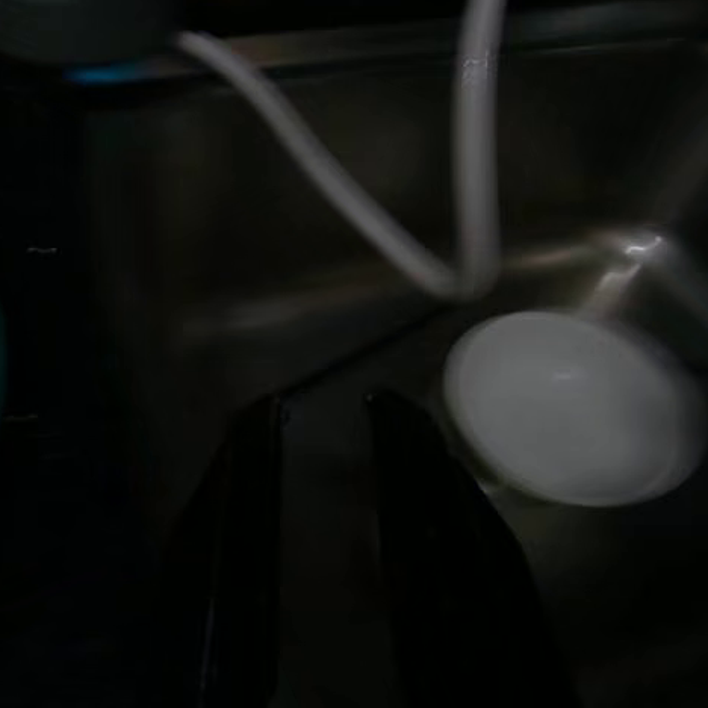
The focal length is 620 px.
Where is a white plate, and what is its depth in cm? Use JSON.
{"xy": [575, 409], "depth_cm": 43.2}
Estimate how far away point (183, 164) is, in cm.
34.0
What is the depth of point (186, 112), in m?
0.322
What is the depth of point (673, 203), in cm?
49.0
